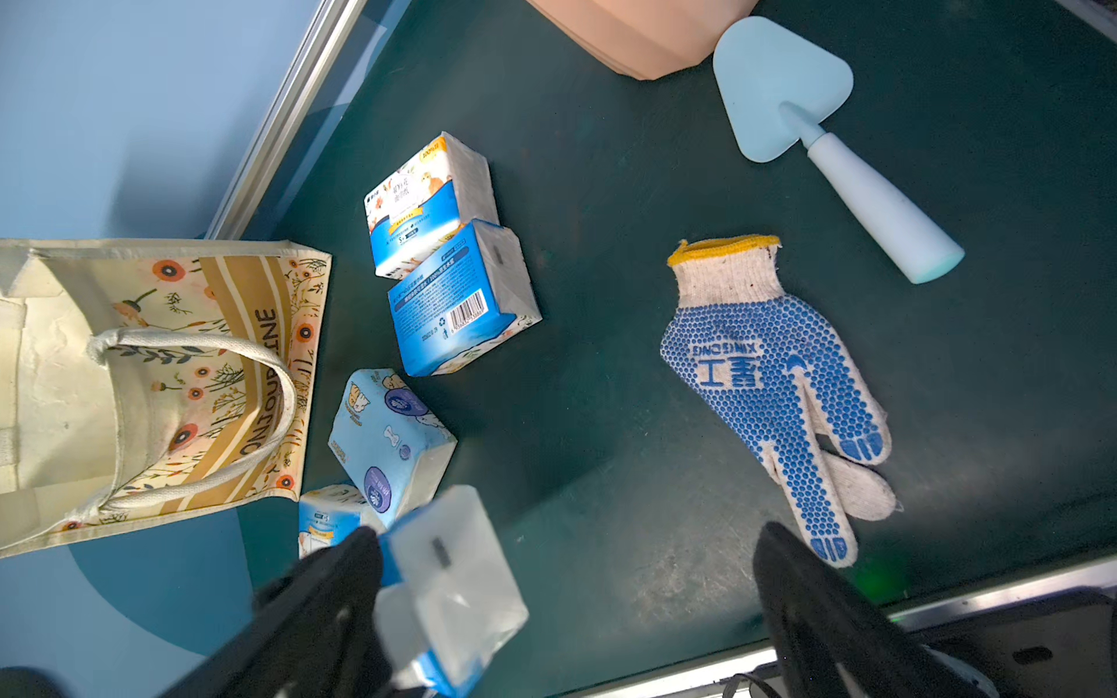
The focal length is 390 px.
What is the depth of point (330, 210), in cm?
58.2
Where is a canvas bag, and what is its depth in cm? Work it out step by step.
Position in the image: (157, 376)
Edge pixels: (165, 241), (165, 522)
Apparent span = 522 − 241 = 281 px
Physical span ≈ 30.8 cm
Depth = focal length × physical span / apparent span = 390 × 30.8 / 281 = 42.7 cm
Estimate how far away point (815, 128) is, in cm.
25.7
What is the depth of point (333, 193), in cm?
57.8
